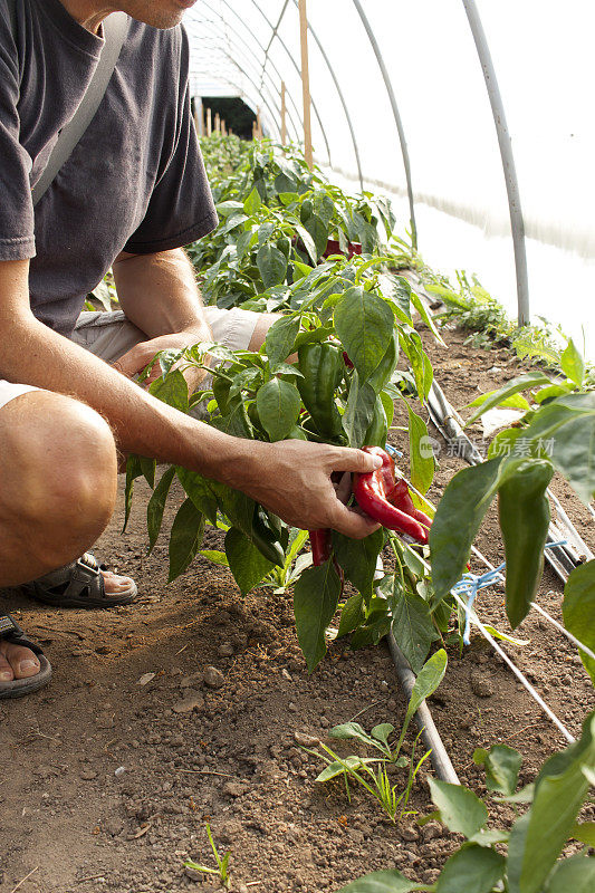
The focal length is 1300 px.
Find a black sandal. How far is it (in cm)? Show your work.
Location: (78, 586)
Edges: (22, 585), (137, 589)
Apparent span = sqrt((137 - 22)^2 + (589 - 585)^2) = 115 px
Physical span: about 19.8 cm
Distance = focal length * physical span / apparent span = 1300 * 19.8 / 115 = 223.8 cm
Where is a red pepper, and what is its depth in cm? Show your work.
Location: (380, 501)
Edges: (363, 448), (423, 544)
Apparent span = sqrt((423 - 363)^2 + (544 - 448)^2) = 113 px
Physical span: about 15.5 cm
Distance = focal length * physical span / apparent span = 1300 * 15.5 / 113 = 178.3 cm
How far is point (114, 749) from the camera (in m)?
1.875
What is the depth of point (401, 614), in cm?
188.6
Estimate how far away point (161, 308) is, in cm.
241.9
